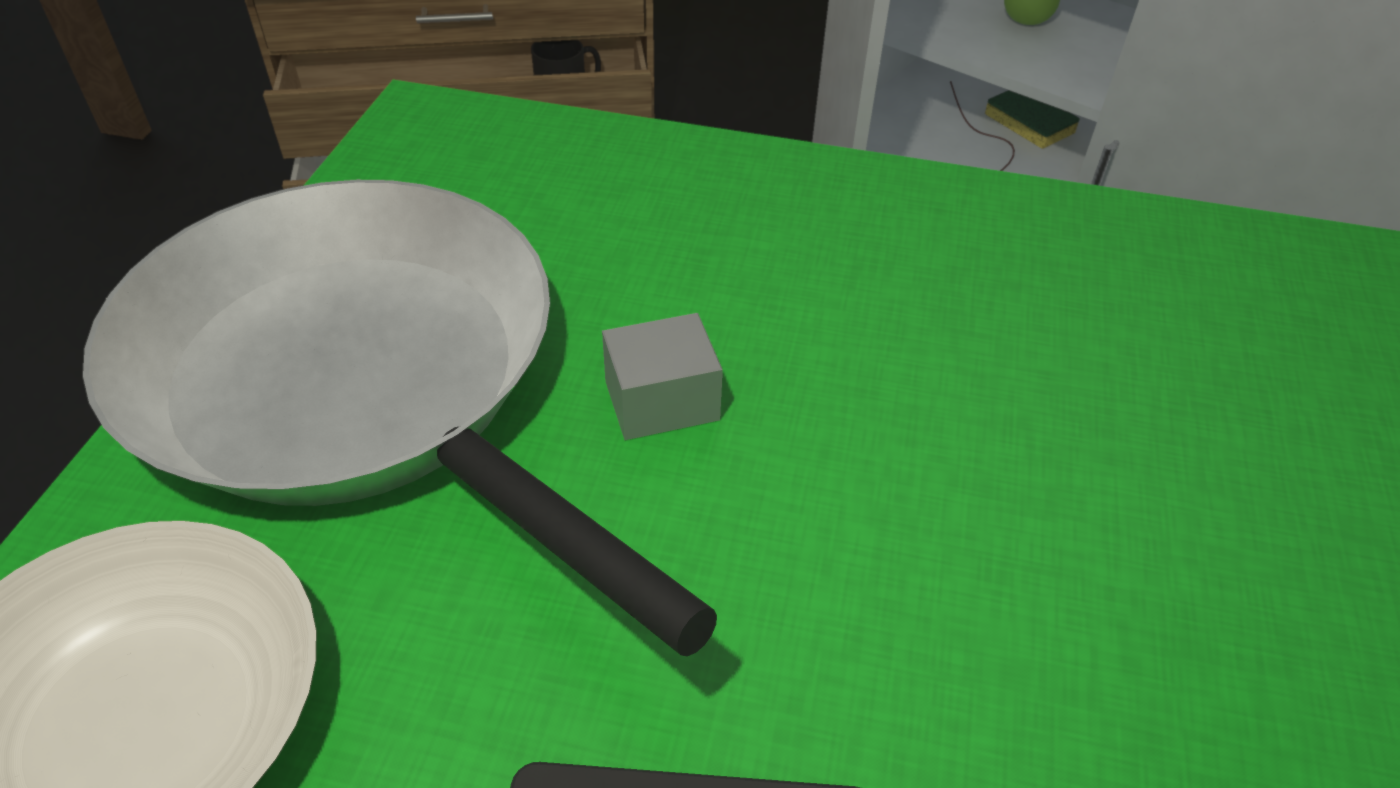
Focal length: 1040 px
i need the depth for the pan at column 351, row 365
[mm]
Roughly 587mm
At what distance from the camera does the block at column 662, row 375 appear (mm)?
Roughly 535mm
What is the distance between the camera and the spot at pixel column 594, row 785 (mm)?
Roughly 423mm
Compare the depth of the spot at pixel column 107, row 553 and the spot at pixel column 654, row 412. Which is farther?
The spot at pixel column 654, row 412
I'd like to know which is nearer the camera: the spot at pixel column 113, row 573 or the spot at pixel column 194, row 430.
The spot at pixel column 113, row 573
